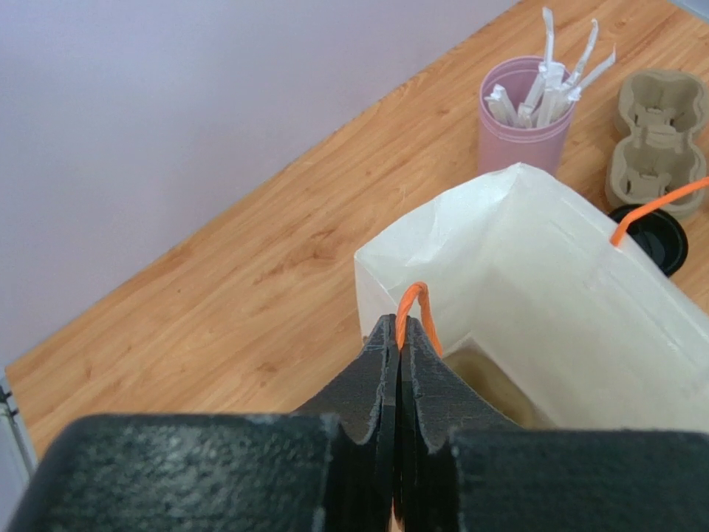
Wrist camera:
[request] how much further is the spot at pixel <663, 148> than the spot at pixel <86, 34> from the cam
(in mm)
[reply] 84 millimetres
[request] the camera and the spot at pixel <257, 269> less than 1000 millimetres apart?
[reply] Yep
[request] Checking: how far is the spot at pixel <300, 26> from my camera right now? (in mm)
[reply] 579 millimetres
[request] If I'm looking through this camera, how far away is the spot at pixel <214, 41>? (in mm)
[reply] 533 millimetres
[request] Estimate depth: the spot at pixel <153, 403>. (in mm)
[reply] 622 millimetres
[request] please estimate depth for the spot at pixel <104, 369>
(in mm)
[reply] 658 millimetres
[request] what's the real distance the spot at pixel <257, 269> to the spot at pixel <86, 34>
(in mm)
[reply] 320 millimetres
